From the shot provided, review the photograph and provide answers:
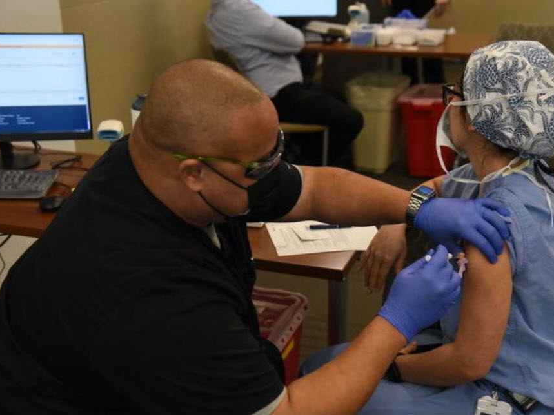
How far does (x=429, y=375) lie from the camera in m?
1.37

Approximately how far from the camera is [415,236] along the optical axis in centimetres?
250

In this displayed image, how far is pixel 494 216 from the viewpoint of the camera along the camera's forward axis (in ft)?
4.12

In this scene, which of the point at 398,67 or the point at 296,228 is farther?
the point at 398,67

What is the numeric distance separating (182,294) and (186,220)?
0.54 ft

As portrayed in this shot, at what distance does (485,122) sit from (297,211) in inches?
18.6

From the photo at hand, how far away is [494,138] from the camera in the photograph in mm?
1305

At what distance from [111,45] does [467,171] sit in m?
2.21

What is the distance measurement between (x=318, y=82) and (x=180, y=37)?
1.51 meters

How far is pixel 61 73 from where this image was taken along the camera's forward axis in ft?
7.03

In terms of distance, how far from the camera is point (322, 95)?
3.63 m

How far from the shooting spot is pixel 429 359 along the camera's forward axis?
136cm

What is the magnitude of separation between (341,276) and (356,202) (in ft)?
0.59

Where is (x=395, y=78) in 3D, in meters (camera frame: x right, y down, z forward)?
(0.76, -0.83, 4.19)

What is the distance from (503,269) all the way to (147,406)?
2.27ft

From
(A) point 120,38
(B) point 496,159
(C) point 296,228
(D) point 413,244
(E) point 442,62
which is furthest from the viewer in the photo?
(E) point 442,62

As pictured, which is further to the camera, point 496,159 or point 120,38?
point 120,38

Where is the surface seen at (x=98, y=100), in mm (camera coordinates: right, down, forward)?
(-846, -508, 3106)

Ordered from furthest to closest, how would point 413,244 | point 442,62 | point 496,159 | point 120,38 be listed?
point 442,62 → point 120,38 → point 413,244 → point 496,159

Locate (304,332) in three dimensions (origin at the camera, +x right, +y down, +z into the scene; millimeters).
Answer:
(105, 485, 2542)

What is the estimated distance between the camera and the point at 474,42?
12.4ft

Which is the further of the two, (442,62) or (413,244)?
(442,62)

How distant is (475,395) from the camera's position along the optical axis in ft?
4.44
